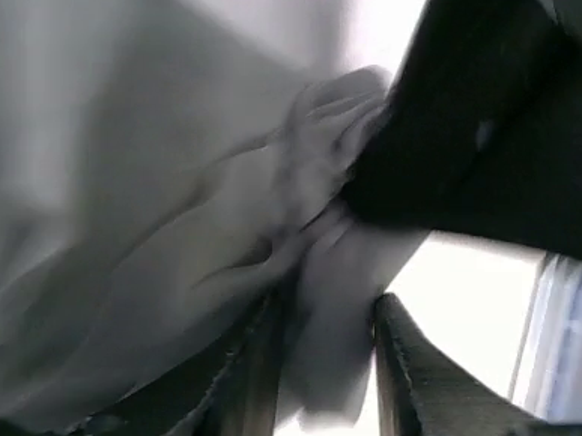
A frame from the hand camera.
> sideways offset the underwear seen at (143, 215) vs gripper
38 millimetres to the left
